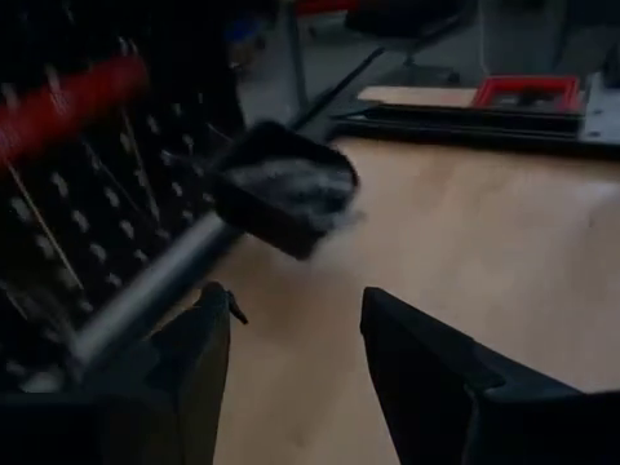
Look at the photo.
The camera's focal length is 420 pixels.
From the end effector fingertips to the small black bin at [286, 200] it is 23.6 cm.
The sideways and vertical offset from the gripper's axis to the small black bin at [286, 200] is 1.2 cm to the right and 3.4 cm down.
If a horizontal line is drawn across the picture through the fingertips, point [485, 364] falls below it.
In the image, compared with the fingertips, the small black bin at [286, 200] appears higher.
